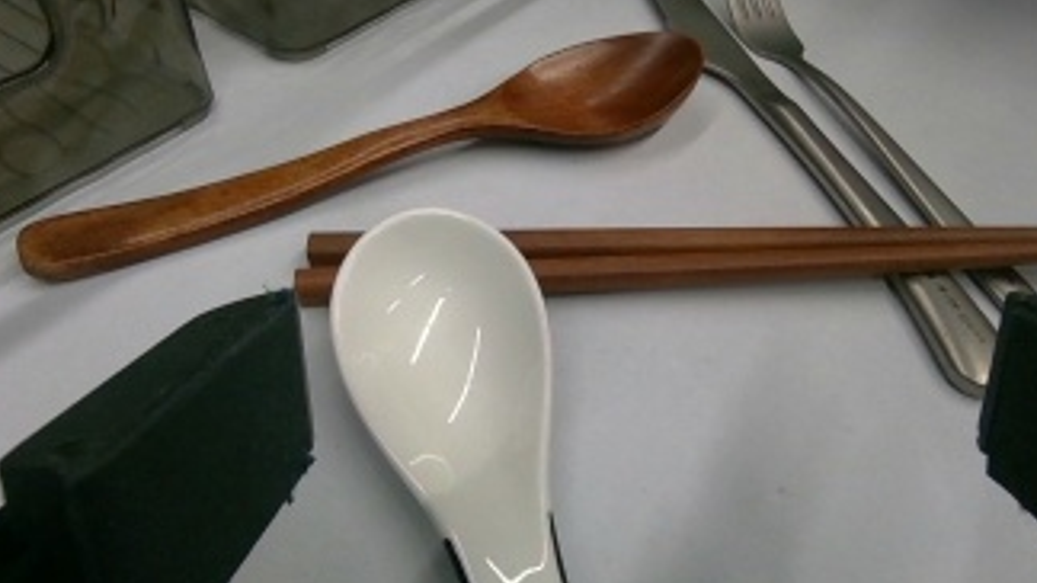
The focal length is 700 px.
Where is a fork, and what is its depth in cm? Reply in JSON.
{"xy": [763, 30], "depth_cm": 26.1}
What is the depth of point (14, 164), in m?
0.155
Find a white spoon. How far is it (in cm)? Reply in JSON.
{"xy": [440, 305], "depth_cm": 14.5}
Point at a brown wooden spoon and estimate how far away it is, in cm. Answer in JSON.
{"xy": [593, 97], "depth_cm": 20.4}
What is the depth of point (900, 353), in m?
0.171
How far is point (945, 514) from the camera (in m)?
0.144
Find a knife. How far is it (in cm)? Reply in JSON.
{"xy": [952, 325], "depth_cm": 17.2}
